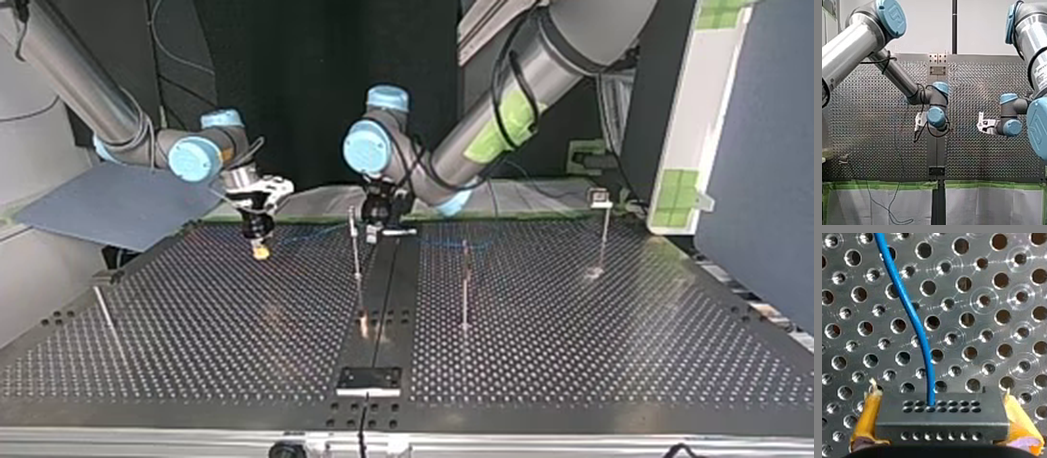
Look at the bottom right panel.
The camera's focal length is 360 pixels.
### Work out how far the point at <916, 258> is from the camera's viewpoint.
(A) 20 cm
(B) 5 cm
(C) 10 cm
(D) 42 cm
A

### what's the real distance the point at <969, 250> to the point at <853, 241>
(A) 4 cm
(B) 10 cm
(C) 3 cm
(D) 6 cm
D

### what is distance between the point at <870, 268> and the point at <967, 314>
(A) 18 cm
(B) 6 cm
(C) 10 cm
B

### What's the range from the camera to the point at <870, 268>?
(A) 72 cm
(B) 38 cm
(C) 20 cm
C

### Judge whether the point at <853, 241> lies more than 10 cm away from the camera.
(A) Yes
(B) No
A

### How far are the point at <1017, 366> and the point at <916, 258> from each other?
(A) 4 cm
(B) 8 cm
B

